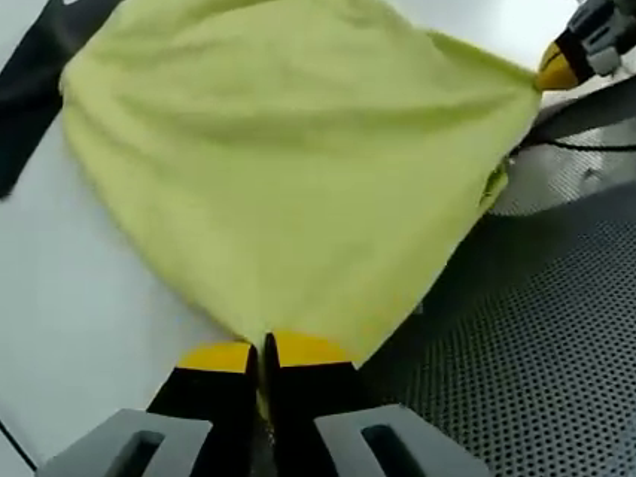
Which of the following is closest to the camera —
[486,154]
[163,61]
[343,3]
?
[163,61]

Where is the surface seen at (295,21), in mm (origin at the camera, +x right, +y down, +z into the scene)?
(-12, -182, 222)

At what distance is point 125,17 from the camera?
18.6 cm

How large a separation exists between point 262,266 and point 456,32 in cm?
34.1

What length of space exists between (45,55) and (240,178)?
0.207m

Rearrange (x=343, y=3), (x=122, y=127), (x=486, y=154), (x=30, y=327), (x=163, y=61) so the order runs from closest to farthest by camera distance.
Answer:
(x=30, y=327) → (x=122, y=127) → (x=163, y=61) → (x=486, y=154) → (x=343, y=3)

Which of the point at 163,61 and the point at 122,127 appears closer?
the point at 122,127

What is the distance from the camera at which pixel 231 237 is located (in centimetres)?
15.8

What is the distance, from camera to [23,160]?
13.8 centimetres

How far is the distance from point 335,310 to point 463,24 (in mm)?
374

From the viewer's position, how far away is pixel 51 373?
11.9 cm

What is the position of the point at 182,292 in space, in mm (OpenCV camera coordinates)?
(-67, 29, 149)

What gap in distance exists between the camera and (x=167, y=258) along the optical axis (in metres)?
0.147

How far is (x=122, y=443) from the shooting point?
4.7 centimetres

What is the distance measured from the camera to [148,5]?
0.641 ft

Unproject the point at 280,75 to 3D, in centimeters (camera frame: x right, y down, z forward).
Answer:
(-2.3, -11.2, 19.7)

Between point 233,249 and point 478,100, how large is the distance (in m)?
0.220

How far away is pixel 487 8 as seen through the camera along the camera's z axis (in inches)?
13.71

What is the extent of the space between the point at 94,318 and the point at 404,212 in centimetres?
18.4

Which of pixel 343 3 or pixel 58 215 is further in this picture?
pixel 343 3

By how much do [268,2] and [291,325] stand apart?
0.265 m

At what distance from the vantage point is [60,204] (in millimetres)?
143

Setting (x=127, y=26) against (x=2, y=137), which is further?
(x=127, y=26)
